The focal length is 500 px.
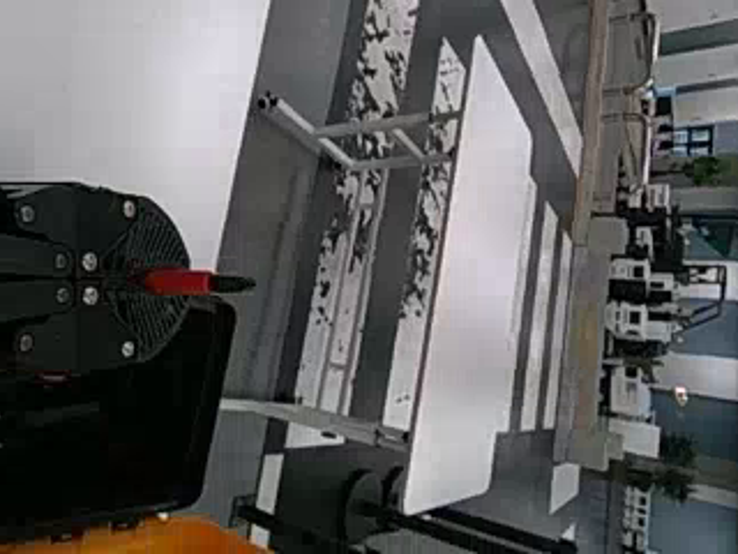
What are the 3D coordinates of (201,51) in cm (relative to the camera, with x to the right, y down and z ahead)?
(-19.6, -26.3, 57.4)

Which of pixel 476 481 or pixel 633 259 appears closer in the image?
pixel 476 481

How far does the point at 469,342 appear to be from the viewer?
1357 millimetres

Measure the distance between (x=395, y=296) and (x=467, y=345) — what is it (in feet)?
3.930

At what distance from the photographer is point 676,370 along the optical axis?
9788 mm

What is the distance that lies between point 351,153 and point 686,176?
9026 millimetres

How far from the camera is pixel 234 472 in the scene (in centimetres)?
165.0

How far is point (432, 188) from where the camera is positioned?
2.823m

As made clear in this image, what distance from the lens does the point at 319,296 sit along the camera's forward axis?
199.1 cm

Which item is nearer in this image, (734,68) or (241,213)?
(241,213)

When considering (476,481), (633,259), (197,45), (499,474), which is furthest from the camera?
(633,259)

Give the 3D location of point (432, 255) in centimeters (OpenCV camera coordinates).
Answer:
(35.5, -12.4, 286.5)

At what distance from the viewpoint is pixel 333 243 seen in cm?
205.0

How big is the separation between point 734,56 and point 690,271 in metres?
3.628

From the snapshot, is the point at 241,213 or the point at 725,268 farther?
the point at 725,268

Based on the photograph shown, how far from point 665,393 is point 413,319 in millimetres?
9376

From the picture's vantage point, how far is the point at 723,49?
28.162 feet

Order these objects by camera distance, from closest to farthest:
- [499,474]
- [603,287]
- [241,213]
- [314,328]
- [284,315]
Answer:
1. [241,213]
2. [284,315]
3. [314,328]
4. [499,474]
5. [603,287]

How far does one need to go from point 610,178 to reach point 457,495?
633.0cm

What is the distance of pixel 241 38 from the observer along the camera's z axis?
24.56 inches

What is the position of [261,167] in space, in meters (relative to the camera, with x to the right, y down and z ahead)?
(-0.367, -0.373, 1.689)

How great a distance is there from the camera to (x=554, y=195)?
519.6 centimetres

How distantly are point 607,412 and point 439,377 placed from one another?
8169 millimetres
